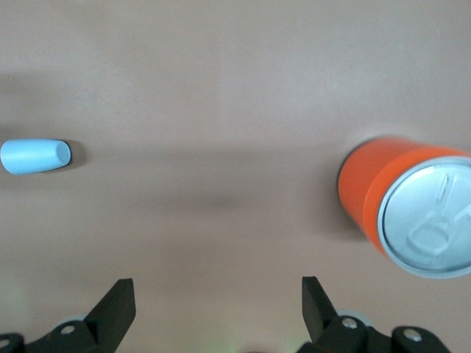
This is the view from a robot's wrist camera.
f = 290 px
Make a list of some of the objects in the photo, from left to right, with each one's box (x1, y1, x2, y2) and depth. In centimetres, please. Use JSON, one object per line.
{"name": "light blue cylinder", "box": [0, 139, 71, 175], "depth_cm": 57.1}
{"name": "orange can", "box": [338, 138, 471, 278], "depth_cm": 36.8}

